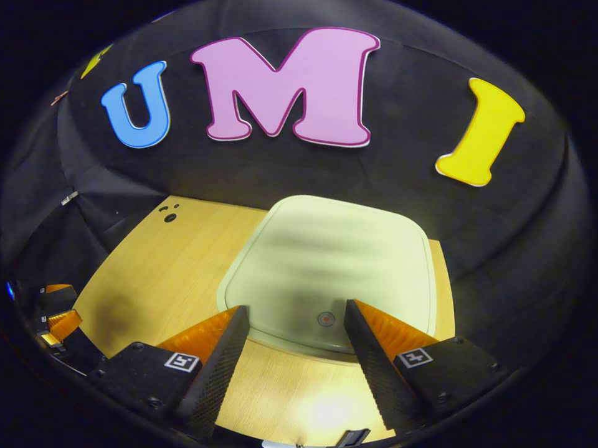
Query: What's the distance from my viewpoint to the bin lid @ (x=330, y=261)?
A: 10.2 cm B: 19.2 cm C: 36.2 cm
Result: B: 19.2 cm
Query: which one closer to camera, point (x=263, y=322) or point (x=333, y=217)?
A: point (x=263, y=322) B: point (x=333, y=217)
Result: A: point (x=263, y=322)
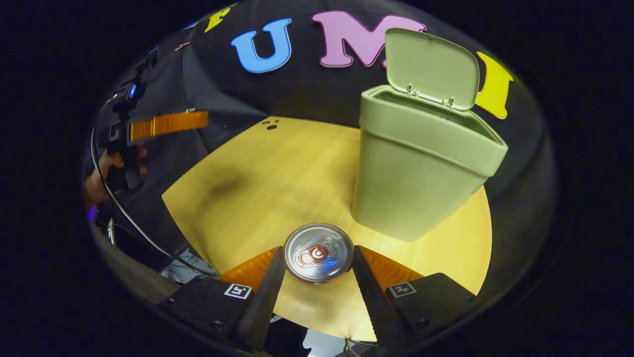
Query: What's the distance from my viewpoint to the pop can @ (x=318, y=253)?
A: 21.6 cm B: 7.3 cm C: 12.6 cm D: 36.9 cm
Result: C: 12.6 cm
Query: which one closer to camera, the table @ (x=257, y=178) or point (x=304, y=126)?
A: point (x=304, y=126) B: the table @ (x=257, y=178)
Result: B: the table @ (x=257, y=178)
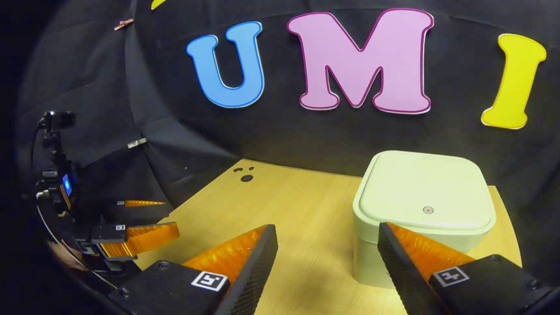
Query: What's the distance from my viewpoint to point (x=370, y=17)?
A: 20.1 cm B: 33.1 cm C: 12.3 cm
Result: B: 33.1 cm
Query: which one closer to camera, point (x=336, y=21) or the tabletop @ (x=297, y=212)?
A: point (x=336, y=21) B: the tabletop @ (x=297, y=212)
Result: A: point (x=336, y=21)
